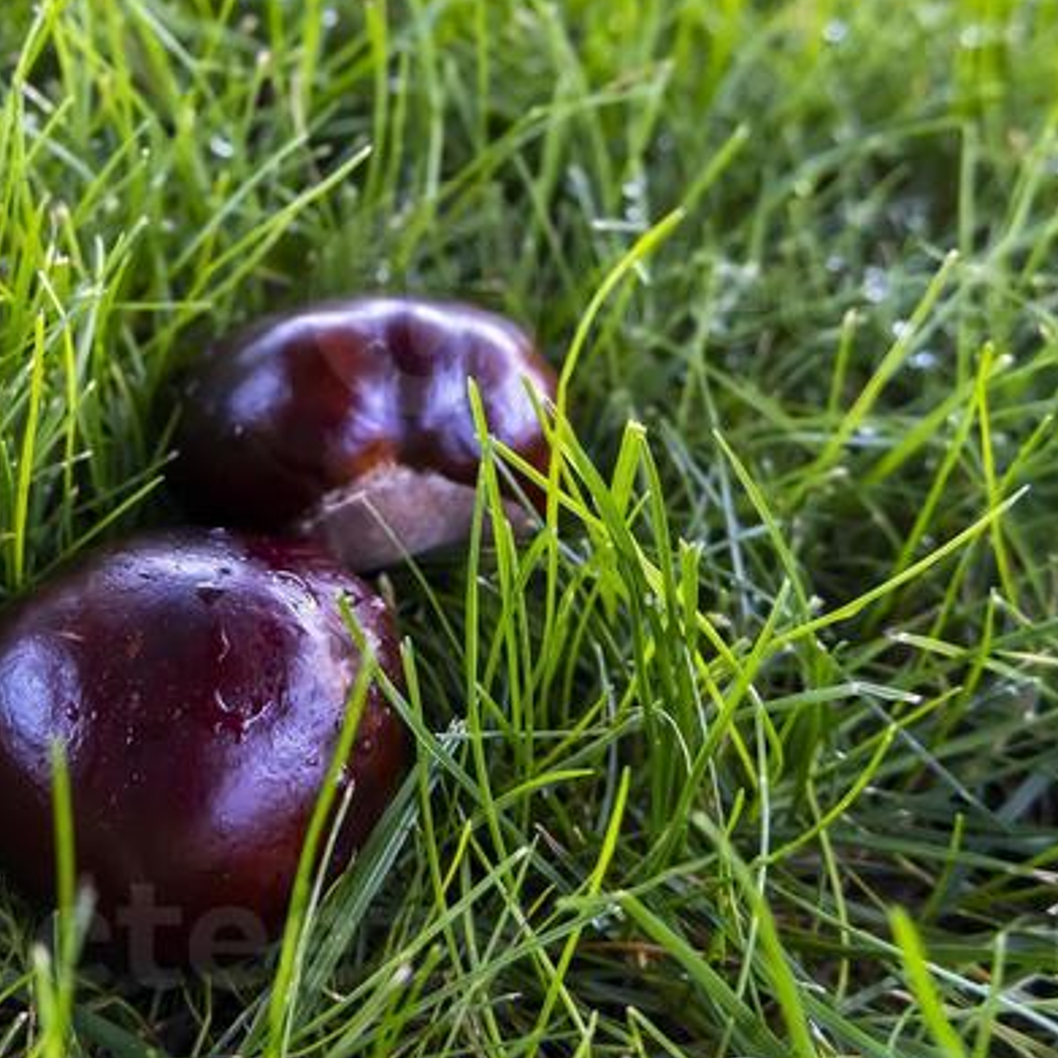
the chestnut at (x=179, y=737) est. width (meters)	0.032
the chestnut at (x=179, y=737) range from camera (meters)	0.253
